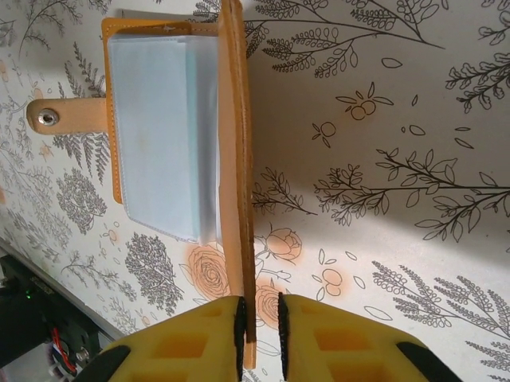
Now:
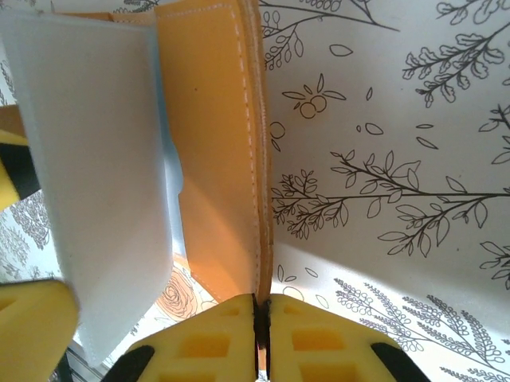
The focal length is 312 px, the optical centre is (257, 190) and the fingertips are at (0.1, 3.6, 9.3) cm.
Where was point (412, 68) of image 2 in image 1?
[454, 80]
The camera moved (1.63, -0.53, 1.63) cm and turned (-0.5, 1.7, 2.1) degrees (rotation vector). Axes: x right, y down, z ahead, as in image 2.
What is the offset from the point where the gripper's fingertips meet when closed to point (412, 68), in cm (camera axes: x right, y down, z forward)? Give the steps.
Same point in image 1: (454, 80)
Lens distortion: small
With the camera's turn undone = (454, 80) rotated by (0.5, -1.7, -2.1) degrees = (438, 72)
Shift in x = 438 - 412 = 26 px
Pixels from centre = 438 - 257 = 181 px
Depth = (focal length * move right - pixels from centre * move ahead) / shift = (312 * 1.63 - 181 * 1.63) / 26 = (508.56 - 295.03) / 26 = 213.53 / 26 = 8.2 cm
Right of the camera = (x - centre x) * depth / focal length = (412 - 257) * 8.2 / 312 = 4.1 cm
Down from the camera = (y - centre y) * depth / focal length = (68 - 190) * 8.2 / 312 = -3.2 cm
Offset = (right, down, depth) - fingertips = (4.1, -3.2, 8.2) - (0.1, 3.6, 9.3) = (4.0, -6.8, -1.1) cm
Between the fingers? no
